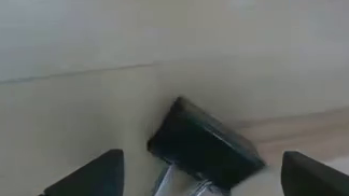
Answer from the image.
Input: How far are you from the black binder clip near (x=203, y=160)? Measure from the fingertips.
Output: 5mm
